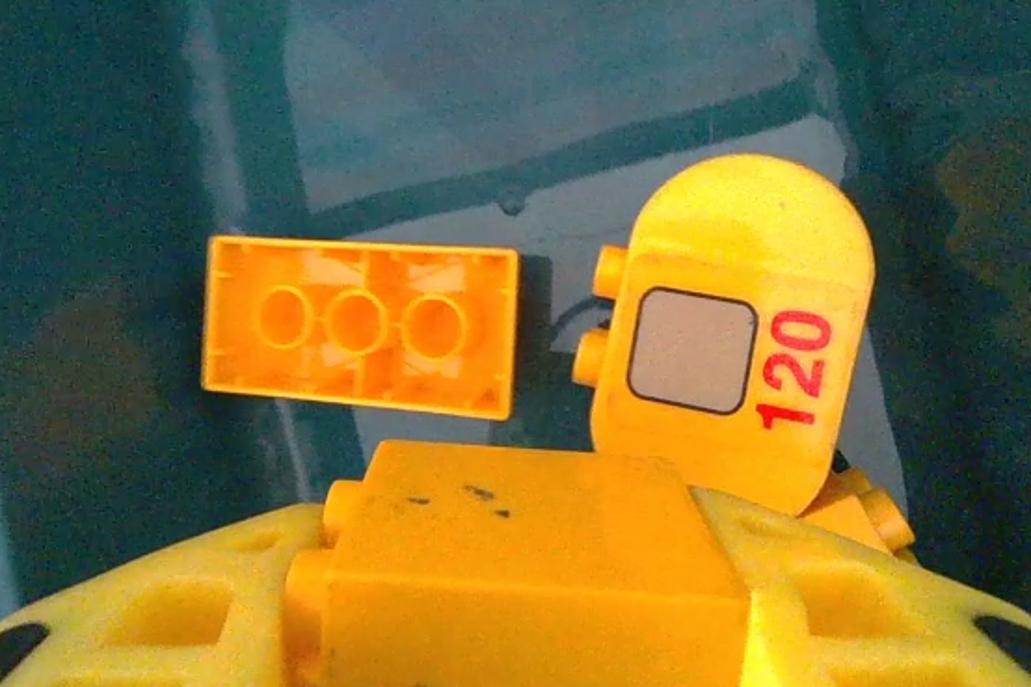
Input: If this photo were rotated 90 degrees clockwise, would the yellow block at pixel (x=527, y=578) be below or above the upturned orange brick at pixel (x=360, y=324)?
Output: Below
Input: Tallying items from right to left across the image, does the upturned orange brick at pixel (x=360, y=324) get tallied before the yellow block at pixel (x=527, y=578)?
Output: No
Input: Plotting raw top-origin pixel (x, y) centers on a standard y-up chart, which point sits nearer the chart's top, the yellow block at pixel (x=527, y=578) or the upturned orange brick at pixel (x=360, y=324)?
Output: The yellow block
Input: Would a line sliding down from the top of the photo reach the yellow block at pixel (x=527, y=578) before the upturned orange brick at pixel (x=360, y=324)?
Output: No
